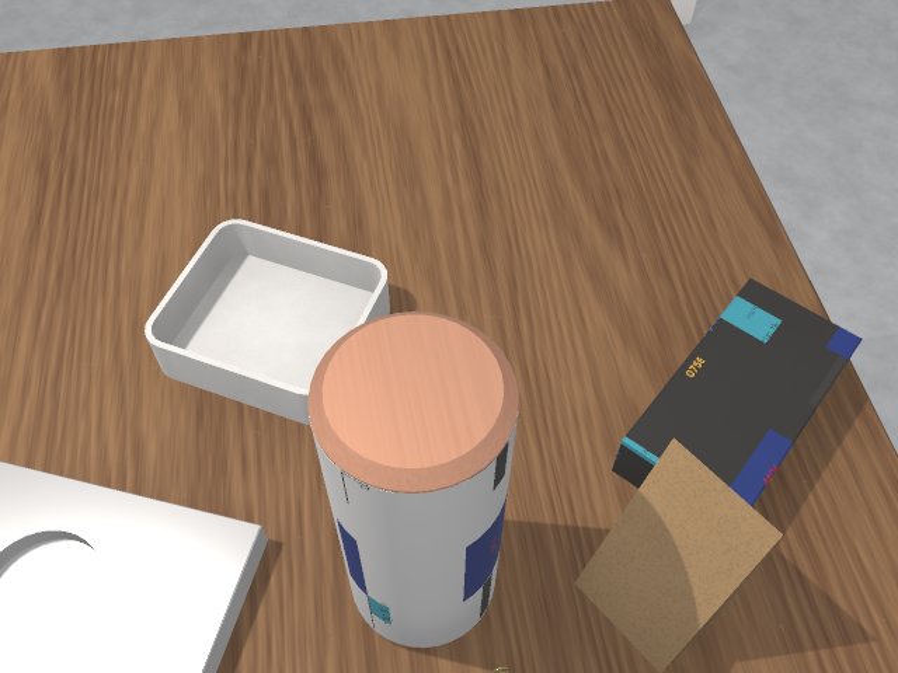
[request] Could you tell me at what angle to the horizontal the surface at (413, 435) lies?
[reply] about 0°
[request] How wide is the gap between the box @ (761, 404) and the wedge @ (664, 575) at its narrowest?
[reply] about 1.7 centimeters
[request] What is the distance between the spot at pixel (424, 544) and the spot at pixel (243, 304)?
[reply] about 19.9 centimeters
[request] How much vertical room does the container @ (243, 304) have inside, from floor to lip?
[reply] about 2.2 centimeters
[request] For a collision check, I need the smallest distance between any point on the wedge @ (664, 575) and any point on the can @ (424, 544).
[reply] about 3.0 centimeters
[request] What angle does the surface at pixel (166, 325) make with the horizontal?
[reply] about 90°
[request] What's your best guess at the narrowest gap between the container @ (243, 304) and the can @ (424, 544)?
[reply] about 5.2 centimeters
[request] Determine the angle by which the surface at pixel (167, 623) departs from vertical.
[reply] about 90°
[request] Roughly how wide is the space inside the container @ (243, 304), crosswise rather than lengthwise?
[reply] about 7.0 centimeters
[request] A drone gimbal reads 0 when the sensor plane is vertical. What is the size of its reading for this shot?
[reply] about 55°
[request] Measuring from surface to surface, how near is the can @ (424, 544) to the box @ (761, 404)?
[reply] about 6.0 centimeters
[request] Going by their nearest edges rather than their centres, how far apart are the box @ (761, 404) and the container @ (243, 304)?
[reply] about 11.4 centimeters
